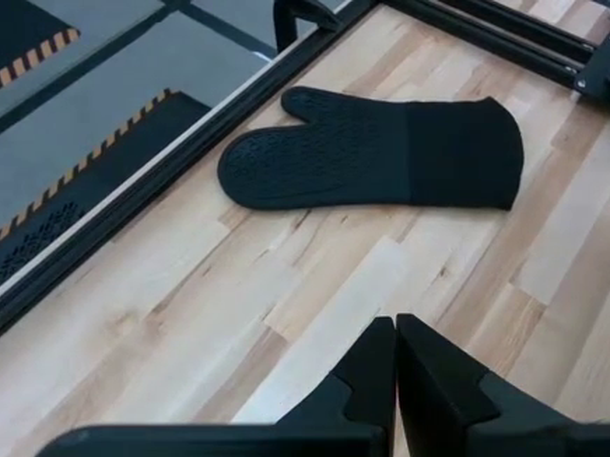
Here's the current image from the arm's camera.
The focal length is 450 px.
real length of the oven mitt:
33.3 centimetres
camera-to-oven mitt distance:
51.1 centimetres
